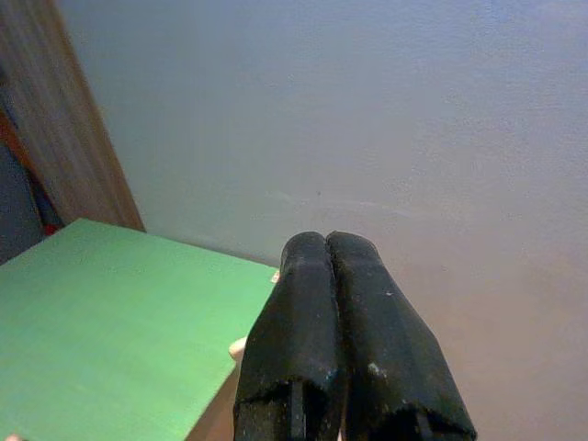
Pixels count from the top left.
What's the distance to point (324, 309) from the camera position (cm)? approx. 6 cm
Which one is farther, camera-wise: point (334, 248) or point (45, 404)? point (45, 404)
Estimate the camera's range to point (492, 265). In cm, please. approx. 42 cm
